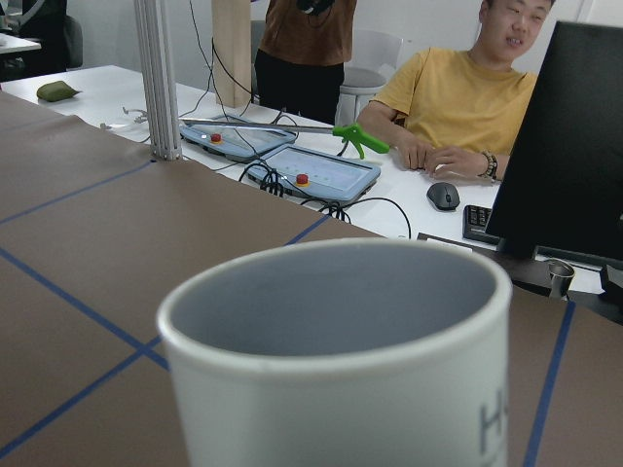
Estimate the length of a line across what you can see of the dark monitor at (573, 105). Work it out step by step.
Physical size: about 32.2 cm
Opposite edges: (554, 247), (584, 24)
Size in pixels = sqrt((584 - 554)^2 + (247 - 24)^2) = 225 px
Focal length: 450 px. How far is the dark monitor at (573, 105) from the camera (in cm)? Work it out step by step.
Distance = focal length * physical size / size in pixels = 450 * 32.2 / 225 = 64.4 cm
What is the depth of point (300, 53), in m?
1.837
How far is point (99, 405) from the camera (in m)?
0.452
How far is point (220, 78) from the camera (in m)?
1.610
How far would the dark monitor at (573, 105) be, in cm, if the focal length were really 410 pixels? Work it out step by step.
Distance = focal length * physical size / size in pixels = 410 * 32.2 / 225 = 58.7 cm
